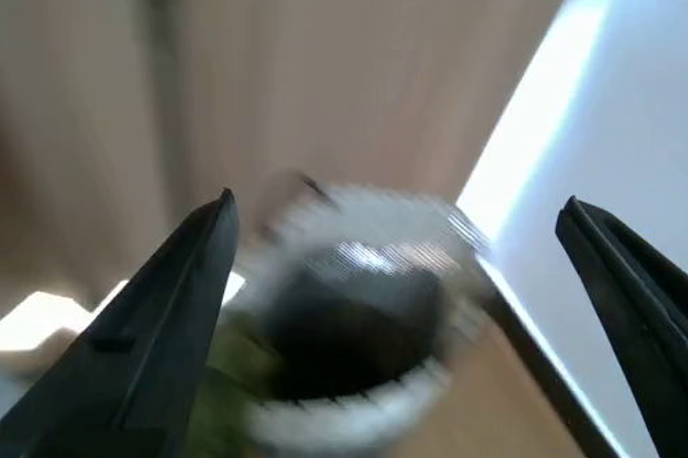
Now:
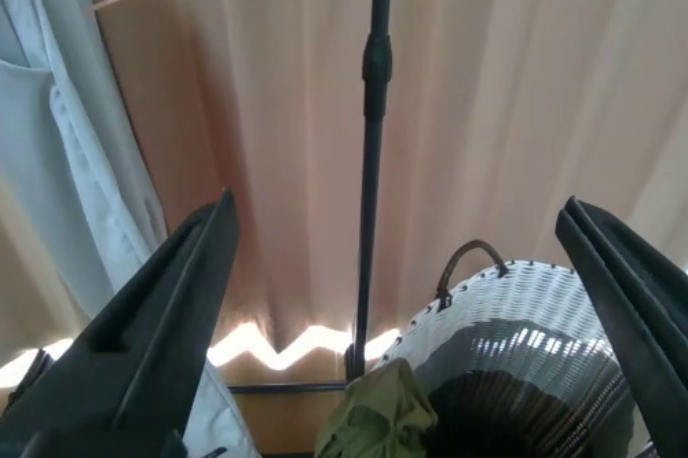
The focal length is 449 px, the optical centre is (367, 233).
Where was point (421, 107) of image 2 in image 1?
[234, 36]
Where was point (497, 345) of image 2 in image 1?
[336, 277]
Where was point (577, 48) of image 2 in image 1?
out of view
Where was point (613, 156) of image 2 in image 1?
[426, 87]
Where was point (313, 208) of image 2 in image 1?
[119, 154]
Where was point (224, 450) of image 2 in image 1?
hidden
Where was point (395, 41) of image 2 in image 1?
out of view
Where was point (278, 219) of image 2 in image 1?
[76, 170]
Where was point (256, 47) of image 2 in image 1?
out of view
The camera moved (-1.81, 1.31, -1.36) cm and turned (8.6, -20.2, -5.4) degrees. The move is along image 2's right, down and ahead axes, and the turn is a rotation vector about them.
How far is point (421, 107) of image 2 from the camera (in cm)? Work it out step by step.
In image 1: (234, 36)
Lens distortion: small
Corrected for the turn = (234, 36) rotated by (-8.6, 20.2, 5.4) degrees = (413, 114)
Shift in x = 413 - 421 = -8 px, too small to triangulate
Depth ≈ 78.8 cm
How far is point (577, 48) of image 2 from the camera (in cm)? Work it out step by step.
In image 1: out of view, so can't triangulate
Depth ≈ 75.5 cm
